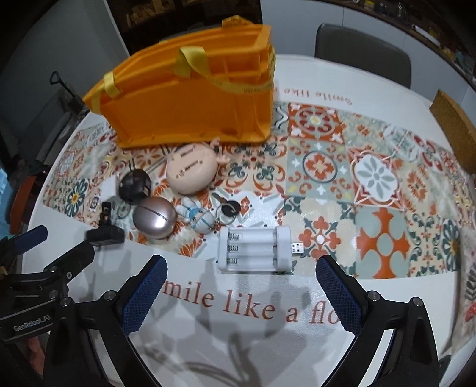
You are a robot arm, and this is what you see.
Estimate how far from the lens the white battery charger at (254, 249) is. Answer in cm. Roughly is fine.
About 19 centimeters from the camera.
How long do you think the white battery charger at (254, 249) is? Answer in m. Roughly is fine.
Somewhere around 0.07 meters.
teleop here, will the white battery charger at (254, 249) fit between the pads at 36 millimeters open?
No
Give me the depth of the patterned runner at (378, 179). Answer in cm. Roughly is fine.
I'd say 21 centimeters.
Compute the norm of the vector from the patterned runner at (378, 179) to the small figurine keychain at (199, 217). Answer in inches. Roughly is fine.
Roughly 10 inches.
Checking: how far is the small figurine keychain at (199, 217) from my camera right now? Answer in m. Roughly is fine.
Estimated at 0.19 meters.
